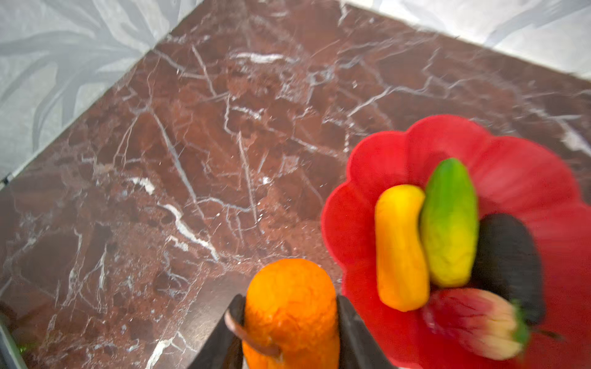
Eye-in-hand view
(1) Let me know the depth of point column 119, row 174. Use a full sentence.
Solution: Point column 119, row 174 is at a depth of 33.1 cm.
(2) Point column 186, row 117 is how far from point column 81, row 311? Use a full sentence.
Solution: The 3D distance between point column 81, row 311 and point column 186, row 117 comes to 28.9 cm.
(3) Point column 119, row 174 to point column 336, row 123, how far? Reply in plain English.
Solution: Straight-line distance, point column 119, row 174 to point column 336, row 123: 34.8 cm.
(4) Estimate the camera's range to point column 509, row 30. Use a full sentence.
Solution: Point column 509, row 30 is at a depth of 32.2 cm.
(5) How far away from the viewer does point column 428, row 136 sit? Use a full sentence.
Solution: The estimated depth of point column 428, row 136 from the camera is 24.3 cm.
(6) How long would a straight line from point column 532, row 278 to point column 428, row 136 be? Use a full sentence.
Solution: The Euclidean distance from point column 532, row 278 to point column 428, row 136 measures 15.2 cm.
